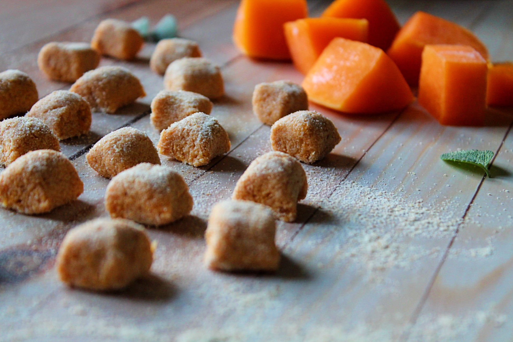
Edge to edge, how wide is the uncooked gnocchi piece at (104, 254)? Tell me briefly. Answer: Just about 2.8 cm.
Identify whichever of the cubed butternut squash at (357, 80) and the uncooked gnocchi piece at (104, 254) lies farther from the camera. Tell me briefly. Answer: The cubed butternut squash, it's more distant.
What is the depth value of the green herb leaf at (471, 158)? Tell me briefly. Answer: About 29.6 cm from the camera.
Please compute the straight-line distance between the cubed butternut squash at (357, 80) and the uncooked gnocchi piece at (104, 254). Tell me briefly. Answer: That's roughly 14.9 cm.
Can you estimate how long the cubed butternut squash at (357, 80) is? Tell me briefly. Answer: I make the cubed butternut squash at (357, 80) about 4.3 cm.
